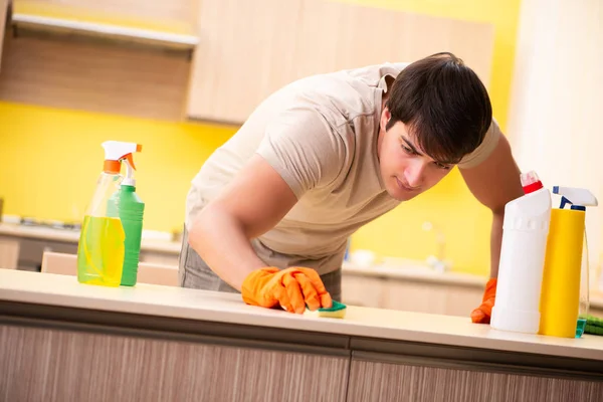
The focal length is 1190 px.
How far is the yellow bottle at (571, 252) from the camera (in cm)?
203.4
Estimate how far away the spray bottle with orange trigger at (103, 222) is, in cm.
200.4
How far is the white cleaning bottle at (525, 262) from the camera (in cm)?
201.0
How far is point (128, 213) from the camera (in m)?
2.082
